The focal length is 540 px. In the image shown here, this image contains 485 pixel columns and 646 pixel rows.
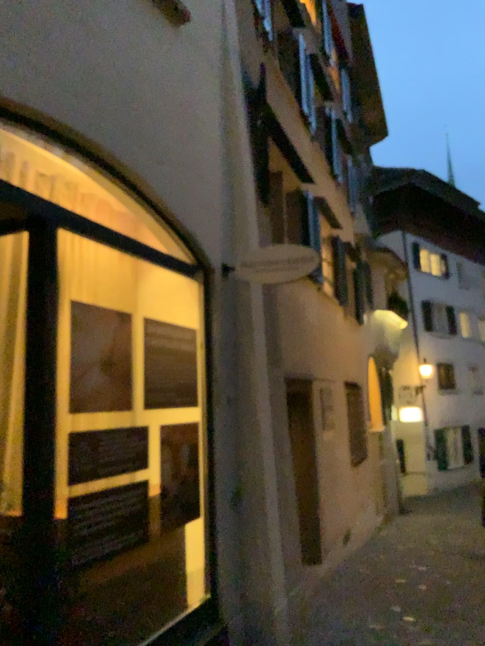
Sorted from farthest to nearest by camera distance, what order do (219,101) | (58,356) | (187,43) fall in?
(219,101), (187,43), (58,356)

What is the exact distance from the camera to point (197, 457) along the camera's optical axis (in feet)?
11.5

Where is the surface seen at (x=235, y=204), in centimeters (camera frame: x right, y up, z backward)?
(-5, 87, -422)

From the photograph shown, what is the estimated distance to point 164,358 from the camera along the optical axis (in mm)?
3262

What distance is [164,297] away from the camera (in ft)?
12.9

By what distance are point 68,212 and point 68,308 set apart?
0.46 metres

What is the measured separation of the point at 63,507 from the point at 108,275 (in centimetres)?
187

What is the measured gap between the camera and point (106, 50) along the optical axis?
9.30 feet

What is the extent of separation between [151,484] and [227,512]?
3.40 feet

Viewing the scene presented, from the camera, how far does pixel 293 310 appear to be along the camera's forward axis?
4.82 meters

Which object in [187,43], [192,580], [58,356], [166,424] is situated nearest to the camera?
[58,356]

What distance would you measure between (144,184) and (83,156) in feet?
1.64

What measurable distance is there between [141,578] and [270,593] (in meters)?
1.39

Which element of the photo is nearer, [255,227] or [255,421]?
[255,421]

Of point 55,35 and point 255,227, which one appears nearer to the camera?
point 55,35

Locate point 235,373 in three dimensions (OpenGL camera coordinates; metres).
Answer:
(-0.05, -0.42, -3.94)

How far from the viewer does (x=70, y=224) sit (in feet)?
8.34

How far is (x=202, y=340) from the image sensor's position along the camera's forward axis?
3.70 m

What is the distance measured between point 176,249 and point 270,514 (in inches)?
80.7

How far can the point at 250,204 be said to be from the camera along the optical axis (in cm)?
433

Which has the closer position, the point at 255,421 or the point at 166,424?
the point at 166,424

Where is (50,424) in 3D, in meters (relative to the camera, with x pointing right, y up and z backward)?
(-0.80, -0.45, -2.29)

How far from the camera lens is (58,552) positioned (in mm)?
2250
